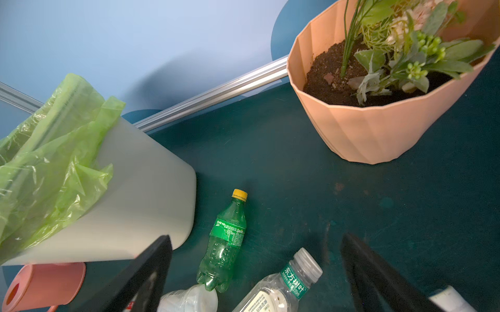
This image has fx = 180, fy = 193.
Prompt: Determine where the green Sprite bottle lies with respect to the gripper's fingertips, reporting x, y, z in mm with camera axes x right, y down, z forward.
Response: (-59, 156, 196)

